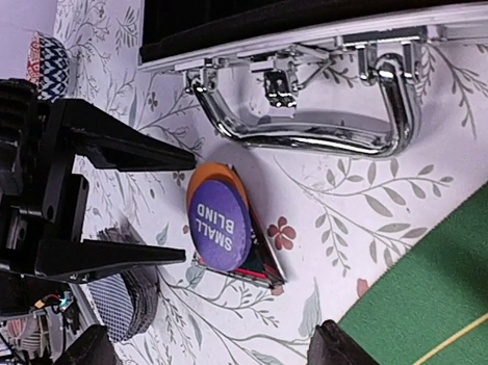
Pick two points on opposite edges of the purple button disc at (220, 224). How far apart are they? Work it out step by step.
Physical size ≈ 4.5 cm
Edges: (220, 181), (220, 270)
Apparent size = 270 - 181 = 89 px
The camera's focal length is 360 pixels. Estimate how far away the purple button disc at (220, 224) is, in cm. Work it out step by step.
Distance = focal length × physical size / apparent size = 360 × 4.5 / 89 = 18.2 cm
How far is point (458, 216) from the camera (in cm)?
9.4
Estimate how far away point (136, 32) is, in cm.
28.1
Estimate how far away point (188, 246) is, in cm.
22.9
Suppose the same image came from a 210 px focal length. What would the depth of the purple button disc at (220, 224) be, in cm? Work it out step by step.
Distance = focal length × physical size / apparent size = 210 × 4.5 / 89 = 10.6 cm
